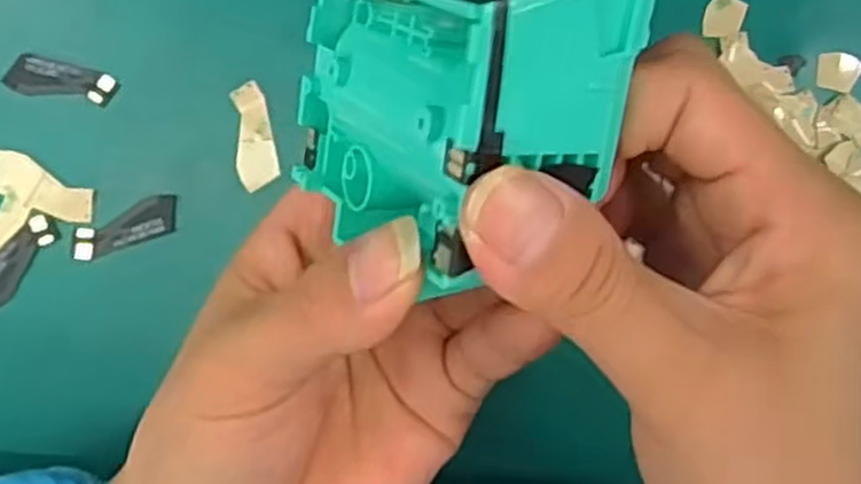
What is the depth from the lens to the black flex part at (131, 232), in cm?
30.2
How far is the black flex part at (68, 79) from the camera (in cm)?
30.2
